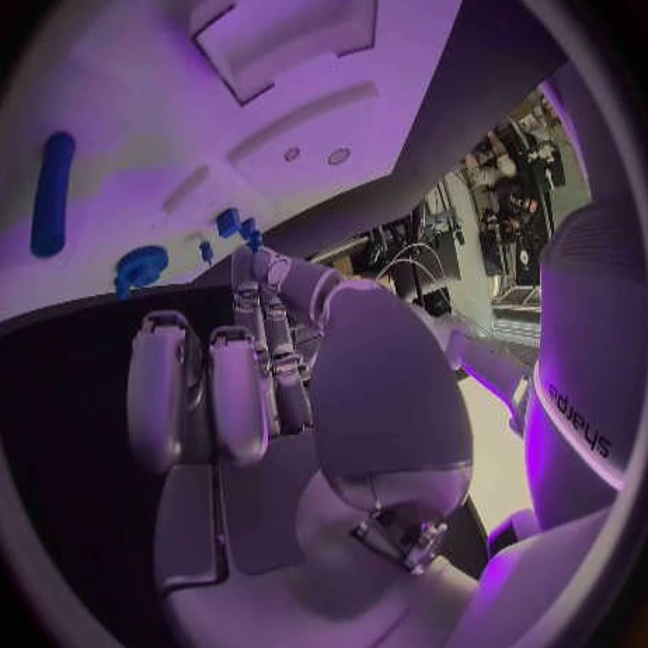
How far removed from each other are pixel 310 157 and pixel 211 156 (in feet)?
0.272

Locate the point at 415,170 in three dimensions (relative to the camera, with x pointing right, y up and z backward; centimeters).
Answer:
(15.2, 20.1, -25.1)

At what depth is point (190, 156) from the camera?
0.277ft

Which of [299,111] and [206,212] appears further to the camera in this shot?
[206,212]

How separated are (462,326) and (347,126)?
506 mm

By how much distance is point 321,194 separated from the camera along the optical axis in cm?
22.7

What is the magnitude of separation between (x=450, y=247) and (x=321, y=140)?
1.745 metres

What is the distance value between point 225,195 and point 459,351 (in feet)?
1.825

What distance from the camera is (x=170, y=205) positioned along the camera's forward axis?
0.111 m

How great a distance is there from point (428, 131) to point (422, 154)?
0.193 feet

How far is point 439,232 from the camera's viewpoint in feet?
4.489

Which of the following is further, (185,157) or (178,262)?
(178,262)

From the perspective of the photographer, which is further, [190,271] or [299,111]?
[190,271]

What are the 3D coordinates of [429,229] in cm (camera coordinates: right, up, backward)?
(89.2, 63.1, -137.0)

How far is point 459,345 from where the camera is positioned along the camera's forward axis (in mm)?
431

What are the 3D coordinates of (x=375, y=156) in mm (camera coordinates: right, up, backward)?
(59, 152, -178)

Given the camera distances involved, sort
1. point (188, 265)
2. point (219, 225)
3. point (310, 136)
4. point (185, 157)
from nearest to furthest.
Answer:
point (185, 157) → point (310, 136) → point (219, 225) → point (188, 265)

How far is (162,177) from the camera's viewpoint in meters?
0.083

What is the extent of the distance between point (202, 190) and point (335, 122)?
0.111 metres

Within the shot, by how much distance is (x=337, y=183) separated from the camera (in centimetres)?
20.9

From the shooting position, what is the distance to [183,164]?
8.6 centimetres

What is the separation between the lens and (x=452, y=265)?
4.691 feet

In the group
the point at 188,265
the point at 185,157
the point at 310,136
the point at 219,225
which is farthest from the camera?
the point at 188,265
